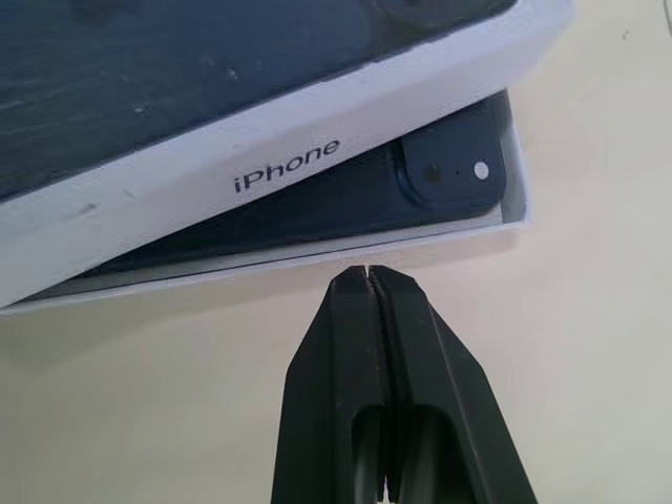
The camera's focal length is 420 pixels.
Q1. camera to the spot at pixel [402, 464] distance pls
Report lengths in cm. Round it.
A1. 6 centimeters, roughly.

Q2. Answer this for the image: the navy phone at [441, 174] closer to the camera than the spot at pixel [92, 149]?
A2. no

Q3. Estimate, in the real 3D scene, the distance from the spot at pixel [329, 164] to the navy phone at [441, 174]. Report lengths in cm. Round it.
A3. 4 centimeters

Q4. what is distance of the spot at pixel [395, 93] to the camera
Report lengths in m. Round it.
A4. About 0.09 meters.

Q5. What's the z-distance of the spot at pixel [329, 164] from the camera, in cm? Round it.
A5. Estimated at 10 centimeters.

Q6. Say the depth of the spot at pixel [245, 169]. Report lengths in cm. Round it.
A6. Estimated at 9 centimeters.

